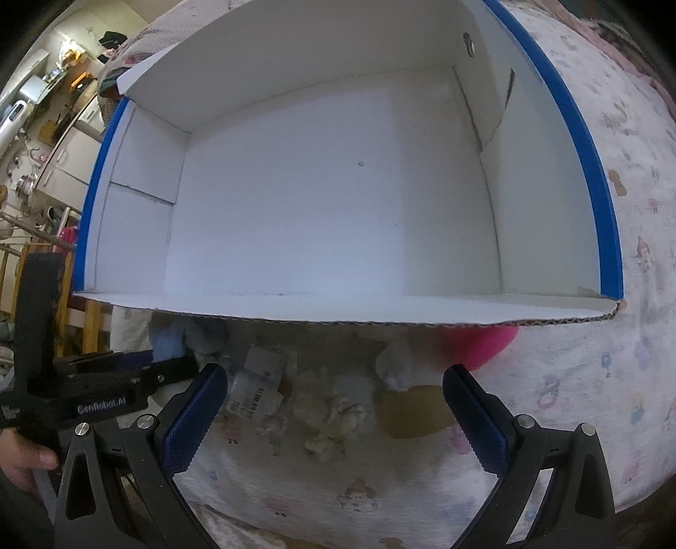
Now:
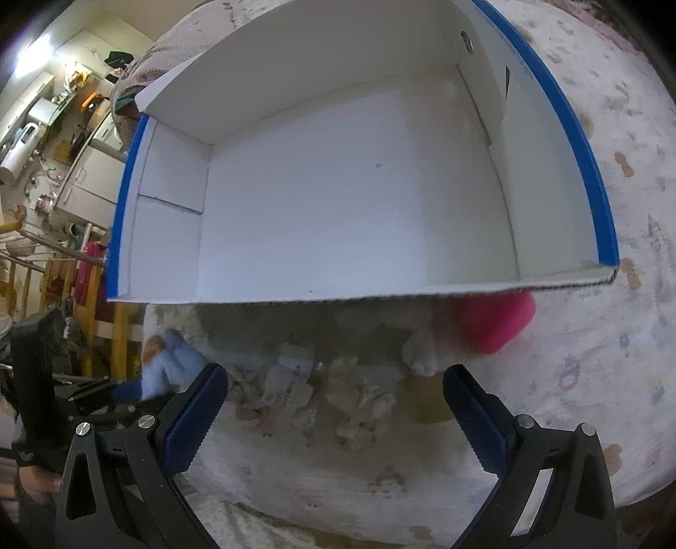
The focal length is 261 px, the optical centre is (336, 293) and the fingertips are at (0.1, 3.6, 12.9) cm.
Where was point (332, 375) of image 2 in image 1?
[300, 388]
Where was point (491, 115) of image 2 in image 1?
[486, 120]
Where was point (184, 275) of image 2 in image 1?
[152, 270]
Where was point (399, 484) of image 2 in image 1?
[369, 497]
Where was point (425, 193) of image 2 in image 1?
[408, 197]
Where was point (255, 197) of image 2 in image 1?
[230, 190]
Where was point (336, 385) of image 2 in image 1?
[303, 399]
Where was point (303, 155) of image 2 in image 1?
[284, 148]
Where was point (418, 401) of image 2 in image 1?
[390, 416]
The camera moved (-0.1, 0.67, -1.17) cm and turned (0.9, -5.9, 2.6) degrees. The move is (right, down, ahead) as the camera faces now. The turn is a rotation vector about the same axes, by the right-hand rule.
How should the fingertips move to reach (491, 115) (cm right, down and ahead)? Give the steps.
In image 1: (486, 120)
Lens distortion: too large to triangulate
Depth by eye ≈ 13.6 cm
Right of the camera ≈ 11.8 cm
Down from the camera ≈ -13.4 cm
Offset = (right, down, depth) - fingertips = (11.8, -13.4, 13.6) - (0.1, 3.6, 12.9) = (11.7, -17.0, 0.7) cm
Would the fingertips close on that exact spot? no
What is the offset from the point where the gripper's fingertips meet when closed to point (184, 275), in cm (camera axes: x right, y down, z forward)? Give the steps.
In image 1: (152, 270)
Lens distortion: too large to triangulate
Depth by eye ≈ 27.0 cm
Right of the camera ≈ -17.9 cm
Down from the camera ≈ -2.0 cm
Offset = (right, down, depth) - fingertips = (-17.9, -2.0, 27.0) - (0.1, 3.6, 12.9) = (-18.0, -5.6, 14.1) cm
Would the fingertips close on that exact spot? no
